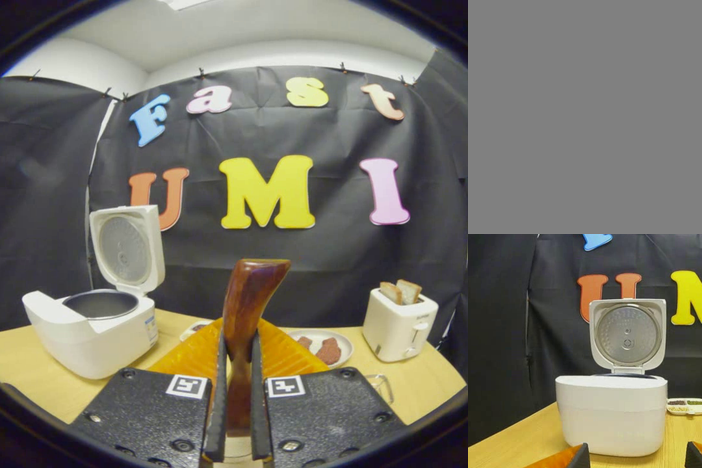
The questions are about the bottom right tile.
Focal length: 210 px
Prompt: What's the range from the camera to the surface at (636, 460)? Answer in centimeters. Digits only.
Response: 37.3

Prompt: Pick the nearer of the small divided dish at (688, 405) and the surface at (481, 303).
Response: small divided dish at (688, 405)

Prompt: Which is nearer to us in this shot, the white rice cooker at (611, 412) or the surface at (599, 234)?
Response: white rice cooker at (611, 412)

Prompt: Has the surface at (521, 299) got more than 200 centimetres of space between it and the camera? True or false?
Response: false

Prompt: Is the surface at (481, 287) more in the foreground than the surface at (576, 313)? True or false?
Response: true

